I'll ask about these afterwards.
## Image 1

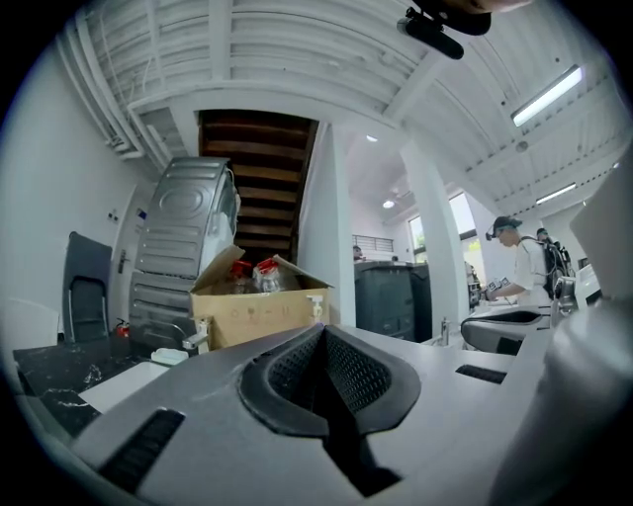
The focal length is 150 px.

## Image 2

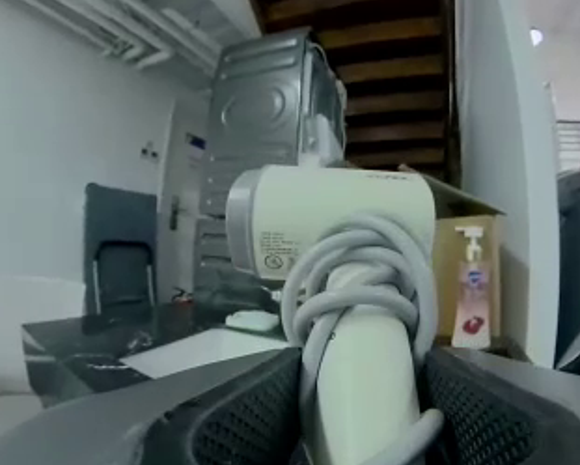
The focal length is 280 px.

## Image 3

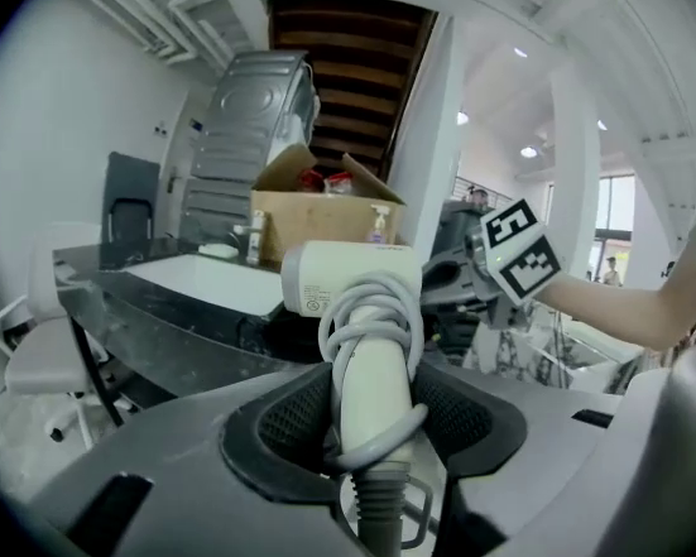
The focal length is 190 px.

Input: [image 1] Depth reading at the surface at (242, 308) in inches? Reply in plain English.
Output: The distance from the camera to the surface at (242, 308) is 18.6 inches.
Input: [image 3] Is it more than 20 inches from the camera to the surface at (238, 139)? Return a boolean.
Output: True
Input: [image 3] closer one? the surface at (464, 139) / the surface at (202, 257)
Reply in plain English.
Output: Between the surface at (464, 139) and the surface at (202, 257), the one more in the foreground is the surface at (202, 257).
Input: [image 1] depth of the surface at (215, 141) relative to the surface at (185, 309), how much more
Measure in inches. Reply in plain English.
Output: Along the optical axis, the surface at (215, 141) is offset behind the surface at (185, 309) by 24.7 inches.
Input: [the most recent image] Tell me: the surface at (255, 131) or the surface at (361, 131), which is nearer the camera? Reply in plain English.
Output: Comparing how far the surface at (255, 131) and the surface at (361, 131) are from the camera, the nearer is the surface at (255, 131).
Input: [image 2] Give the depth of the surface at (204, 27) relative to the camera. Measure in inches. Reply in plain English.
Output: Measured from the camera, the surface at (204, 27) is 78.4 inches away.
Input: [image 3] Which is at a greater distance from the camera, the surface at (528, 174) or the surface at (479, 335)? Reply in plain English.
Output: Checking the surface at (528, 174) against the surface at (479, 335), the farther from the camera turns out to be the surface at (528, 174).
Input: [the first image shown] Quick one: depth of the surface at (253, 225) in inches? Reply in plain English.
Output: From where the picture was taken, the surface at (253, 225) is about 80.3 inches away.
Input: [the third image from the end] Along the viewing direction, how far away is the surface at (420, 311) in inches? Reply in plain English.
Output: The distance between the camera and the surface at (420, 311) comes out to 43.9 inches.
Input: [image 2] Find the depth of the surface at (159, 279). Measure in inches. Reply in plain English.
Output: The surface at (159, 279) lies at roughly 106.9 inches from the camera.
